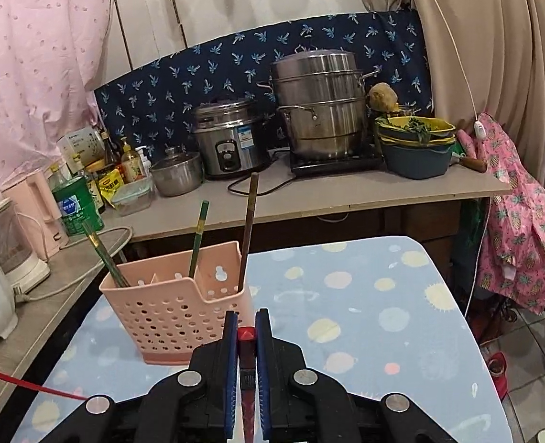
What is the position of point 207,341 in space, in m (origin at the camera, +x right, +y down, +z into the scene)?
(-0.085, 0.157, 0.361)

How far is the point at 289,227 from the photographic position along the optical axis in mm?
788

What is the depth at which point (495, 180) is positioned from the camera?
681mm

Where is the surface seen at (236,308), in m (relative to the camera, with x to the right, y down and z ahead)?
(-0.042, 0.105, 0.346)

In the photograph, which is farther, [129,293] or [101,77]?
[101,77]

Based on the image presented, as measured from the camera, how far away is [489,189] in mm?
636

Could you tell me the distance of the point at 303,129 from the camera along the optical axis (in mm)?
833

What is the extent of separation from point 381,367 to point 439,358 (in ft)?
0.259

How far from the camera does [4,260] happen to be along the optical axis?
21.12 inches

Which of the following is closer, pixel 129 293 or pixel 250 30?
pixel 129 293

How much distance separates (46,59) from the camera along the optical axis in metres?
0.768

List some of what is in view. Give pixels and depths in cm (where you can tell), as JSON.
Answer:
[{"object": "red chopstick", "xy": [248, 428]}, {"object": "dotted tablecloth", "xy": [365, 309], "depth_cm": 41.2}]

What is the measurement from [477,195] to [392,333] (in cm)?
51.6

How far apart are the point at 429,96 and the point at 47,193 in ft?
4.288

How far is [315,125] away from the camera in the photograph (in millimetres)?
806

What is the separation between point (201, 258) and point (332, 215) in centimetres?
47.8

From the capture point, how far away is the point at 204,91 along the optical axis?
1.118m

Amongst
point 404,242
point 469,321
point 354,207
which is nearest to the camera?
point 404,242
